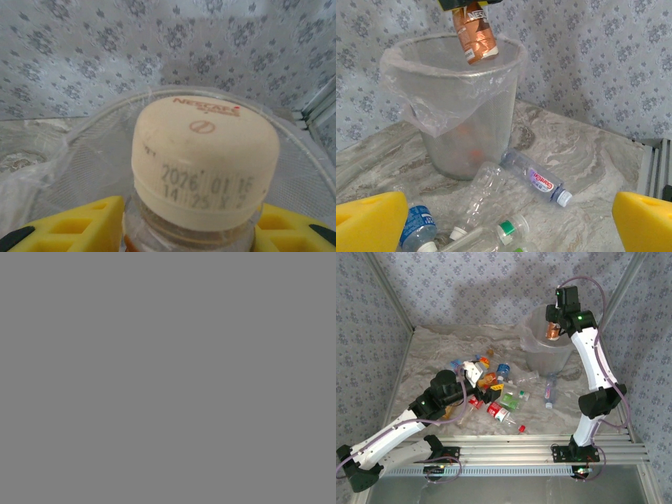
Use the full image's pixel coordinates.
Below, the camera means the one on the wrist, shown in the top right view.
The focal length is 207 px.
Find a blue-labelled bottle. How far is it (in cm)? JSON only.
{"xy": [418, 228], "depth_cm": 34.1}
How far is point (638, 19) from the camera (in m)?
0.549
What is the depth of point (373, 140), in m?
0.602
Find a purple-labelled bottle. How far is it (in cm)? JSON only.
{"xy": [538, 181], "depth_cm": 44.4}
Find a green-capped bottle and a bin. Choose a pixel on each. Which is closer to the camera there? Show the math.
Green-capped bottle: pixel (506, 228), depth ≈ 35.7 cm
Bin: pixel (467, 131), depth ≈ 40.0 cm
Compare the depths: 35.7 < 40.0
Closer: green-capped bottle
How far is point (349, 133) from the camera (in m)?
0.566
